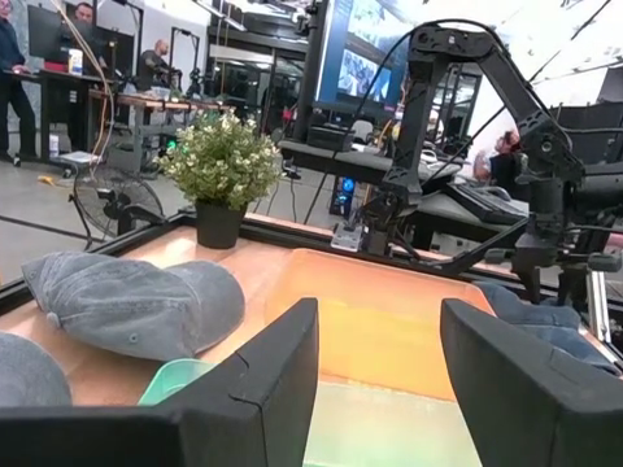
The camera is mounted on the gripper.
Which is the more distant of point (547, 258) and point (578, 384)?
Point (547, 258) is the more distant one.
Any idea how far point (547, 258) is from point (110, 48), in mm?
approx 5244 mm
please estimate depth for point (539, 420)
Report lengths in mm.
The depth is 60 mm.
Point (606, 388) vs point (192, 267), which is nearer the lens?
The closer one is point (606, 388).
